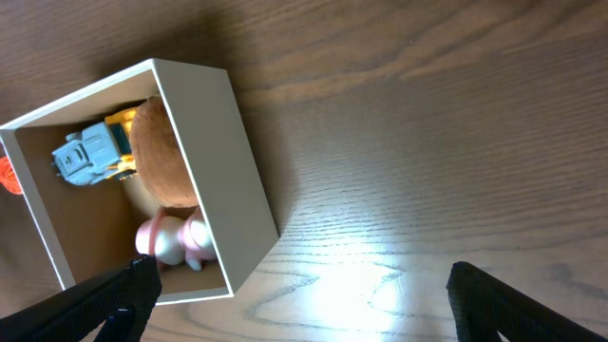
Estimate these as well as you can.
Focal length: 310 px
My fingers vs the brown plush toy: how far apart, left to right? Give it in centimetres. 11.9 centimeters left
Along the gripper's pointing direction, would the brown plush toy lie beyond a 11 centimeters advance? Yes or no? Yes
